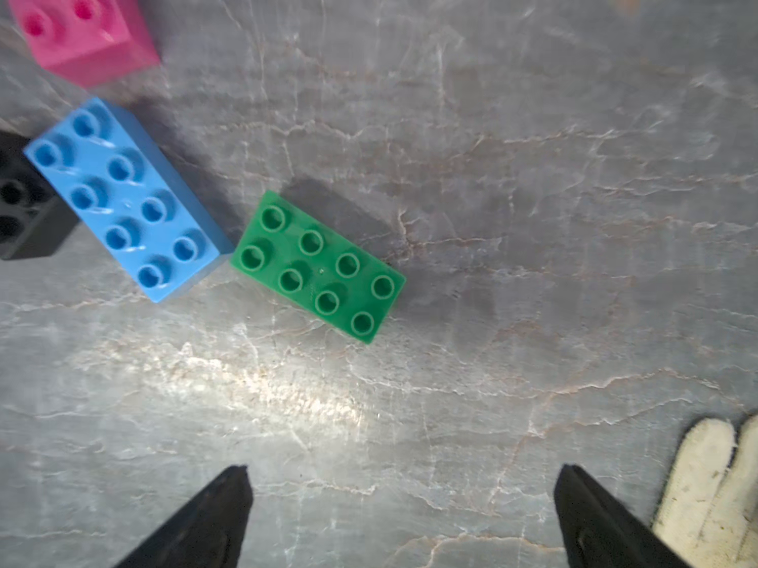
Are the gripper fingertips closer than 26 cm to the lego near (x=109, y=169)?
Yes
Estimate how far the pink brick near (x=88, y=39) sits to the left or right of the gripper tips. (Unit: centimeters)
10.7 cm to the left
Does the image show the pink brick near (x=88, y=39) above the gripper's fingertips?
Yes
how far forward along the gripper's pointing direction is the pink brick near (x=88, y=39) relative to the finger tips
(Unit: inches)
Around 3.0 in
